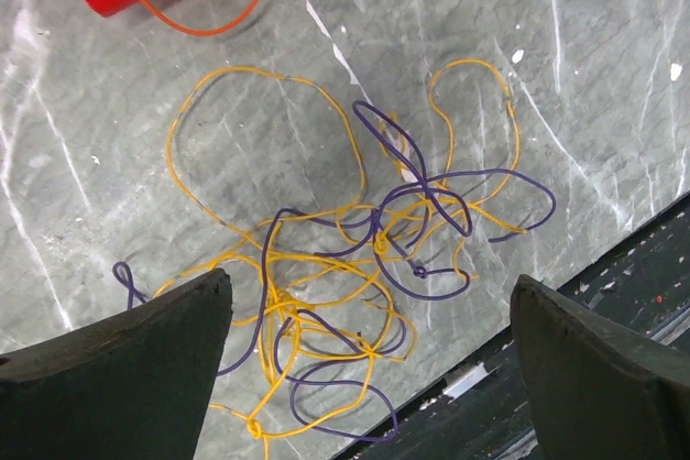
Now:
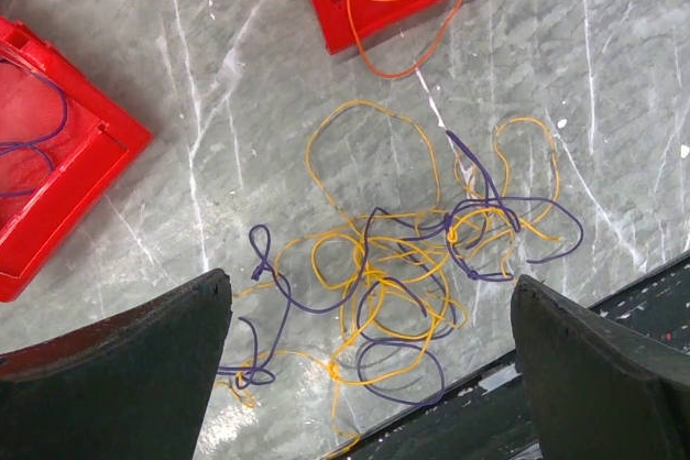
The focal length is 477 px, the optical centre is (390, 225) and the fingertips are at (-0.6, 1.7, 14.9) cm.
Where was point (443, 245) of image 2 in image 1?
[371, 259]
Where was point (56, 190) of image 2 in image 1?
out of view
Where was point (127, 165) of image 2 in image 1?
out of view
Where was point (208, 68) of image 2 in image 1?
out of view
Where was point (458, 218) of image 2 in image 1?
[389, 212]
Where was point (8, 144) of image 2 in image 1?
out of view
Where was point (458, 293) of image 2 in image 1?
[404, 297]
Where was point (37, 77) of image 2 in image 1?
out of view
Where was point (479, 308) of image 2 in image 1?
[433, 308]
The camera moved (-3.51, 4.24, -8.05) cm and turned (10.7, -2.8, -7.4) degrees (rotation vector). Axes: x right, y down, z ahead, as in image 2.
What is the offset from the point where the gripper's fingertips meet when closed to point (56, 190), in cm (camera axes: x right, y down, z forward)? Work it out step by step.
Same point in image 1: out of view, so can't triangulate
Depth by eye ≈ 25.0 cm
Right of the camera ≈ -17.7 cm
Down from the camera ≈ -1.8 cm
Offset = (right, down, depth) - fingertips = (-17.7, -1.8, 25.0) - (-0.6, 1.7, 14.9) = (-17.1, -3.5, 10.1) cm
Between the fingers? no
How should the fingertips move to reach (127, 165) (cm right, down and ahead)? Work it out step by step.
Same point in image 1: out of view, so can't triangulate
Depth by eye ≈ 27.3 cm
Right of the camera ≈ -15.2 cm
Down from the camera ≈ -3.5 cm
Offset = (right, down, depth) - fingertips = (-15.2, -3.5, 27.3) - (-0.6, 1.7, 14.9) = (-14.6, -5.2, 12.4) cm
Between the fingers? no
